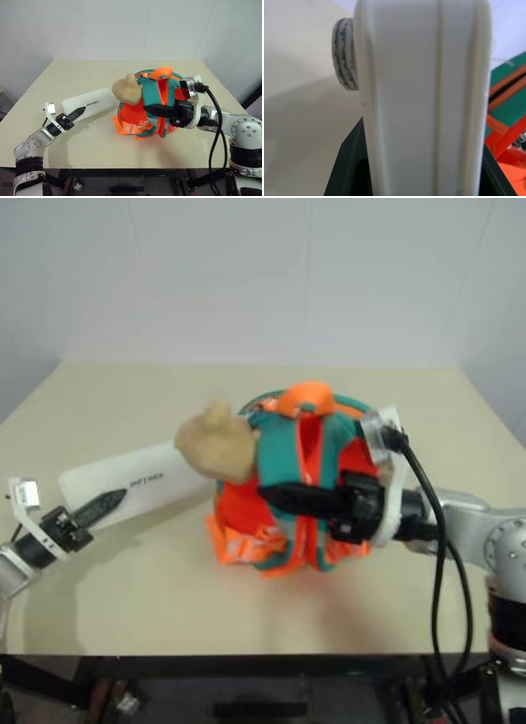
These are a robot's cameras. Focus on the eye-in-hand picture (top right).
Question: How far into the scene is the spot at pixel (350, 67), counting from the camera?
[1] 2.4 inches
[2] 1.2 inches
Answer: [1]

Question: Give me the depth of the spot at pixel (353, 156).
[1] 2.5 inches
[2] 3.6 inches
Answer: [1]

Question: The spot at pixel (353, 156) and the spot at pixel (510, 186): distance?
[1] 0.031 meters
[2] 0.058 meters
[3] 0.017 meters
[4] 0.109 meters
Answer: [2]

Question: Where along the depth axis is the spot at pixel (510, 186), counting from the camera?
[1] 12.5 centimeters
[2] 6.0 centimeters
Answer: [2]

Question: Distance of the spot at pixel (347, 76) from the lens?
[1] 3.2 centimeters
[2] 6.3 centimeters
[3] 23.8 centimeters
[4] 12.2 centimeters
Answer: [2]

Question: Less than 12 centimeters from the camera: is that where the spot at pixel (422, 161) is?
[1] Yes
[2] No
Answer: [1]

